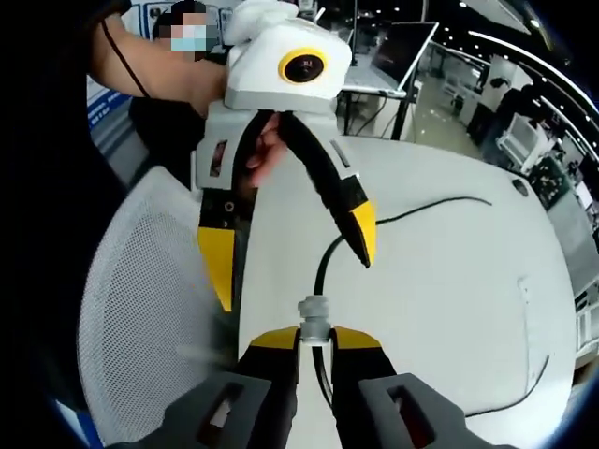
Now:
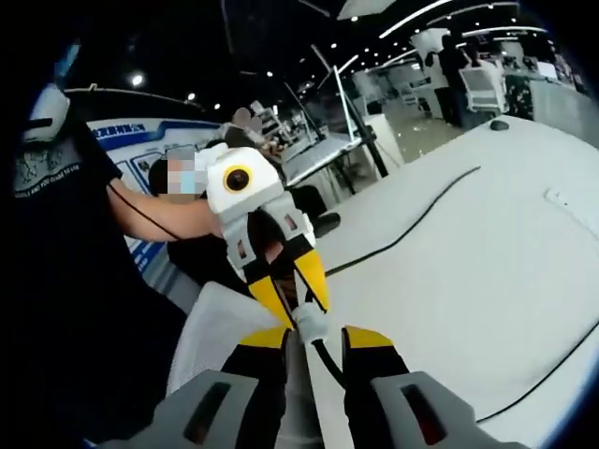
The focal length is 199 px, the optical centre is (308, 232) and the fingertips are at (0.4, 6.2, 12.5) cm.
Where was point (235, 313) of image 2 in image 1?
[173, 215]
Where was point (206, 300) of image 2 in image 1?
[148, 186]
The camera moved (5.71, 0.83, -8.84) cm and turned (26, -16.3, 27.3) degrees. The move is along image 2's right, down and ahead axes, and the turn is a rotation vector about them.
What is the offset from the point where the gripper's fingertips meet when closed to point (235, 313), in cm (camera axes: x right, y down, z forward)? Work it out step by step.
Match in image 1: (173, 215)
Lens distortion: too large to triangulate
Depth ≈ 33.1 cm
Right of the camera ≈ -13.7 cm
Down from the camera ≈ 15.1 cm
From the fingertips = (right, down, depth) − fingertips = (-13.7, 15.1, 33.1) − (0.4, 6.2, 12.5) = (-14.1, 8.9, 20.6) cm
Between the fingers? no
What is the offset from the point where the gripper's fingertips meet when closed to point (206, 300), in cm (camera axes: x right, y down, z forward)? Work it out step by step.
Match in image 1: (148, 186)
Lens distortion: too large to triangulate
Depth ≈ 30.6 cm
Right of the camera ≈ -18.3 cm
Down from the camera ≈ 12.1 cm
From the fingertips = (right, down, depth) − fingertips = (-18.3, 12.1, 30.6) − (0.4, 6.2, 12.5) = (-18.7, 5.9, 18.1) cm
Between the fingers? no
